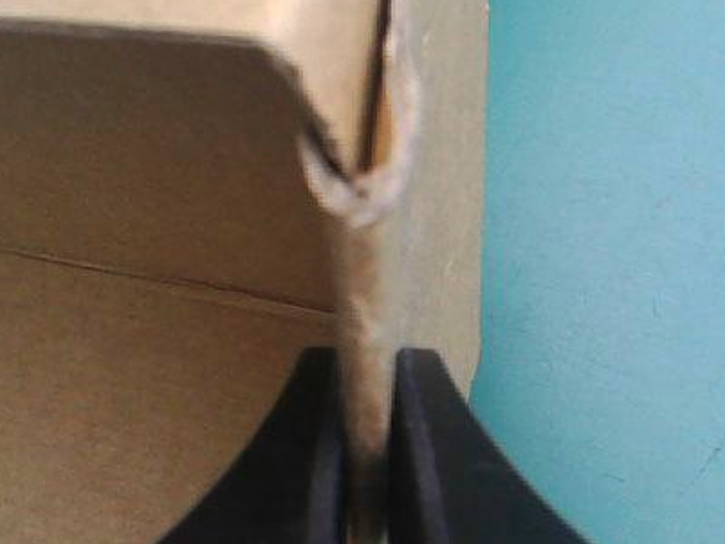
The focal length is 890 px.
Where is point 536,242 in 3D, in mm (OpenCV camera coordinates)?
(72, -12, 369)

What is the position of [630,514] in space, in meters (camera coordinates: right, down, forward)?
(0.099, 0.089, 0.342)

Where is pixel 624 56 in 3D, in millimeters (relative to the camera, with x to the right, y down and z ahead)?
(113, -93, 378)

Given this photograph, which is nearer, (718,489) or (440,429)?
(440,429)

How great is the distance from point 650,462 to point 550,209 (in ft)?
0.341

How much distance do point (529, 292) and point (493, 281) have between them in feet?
0.050

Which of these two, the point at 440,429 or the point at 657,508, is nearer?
the point at 440,429

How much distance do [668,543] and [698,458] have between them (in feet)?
0.106

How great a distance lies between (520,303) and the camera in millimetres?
365

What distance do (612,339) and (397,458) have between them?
0.895 ft

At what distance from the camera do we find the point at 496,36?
391 mm

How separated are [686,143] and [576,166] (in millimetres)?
45

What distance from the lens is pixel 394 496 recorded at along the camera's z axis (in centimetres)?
10.4

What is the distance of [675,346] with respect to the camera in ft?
1.153

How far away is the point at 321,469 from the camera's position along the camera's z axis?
8.9cm

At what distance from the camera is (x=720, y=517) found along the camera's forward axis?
33.7 cm

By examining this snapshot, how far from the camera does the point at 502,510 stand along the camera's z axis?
3.27 inches

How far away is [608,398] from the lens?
35.2cm

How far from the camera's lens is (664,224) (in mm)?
361

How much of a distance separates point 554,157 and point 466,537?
12.34 inches
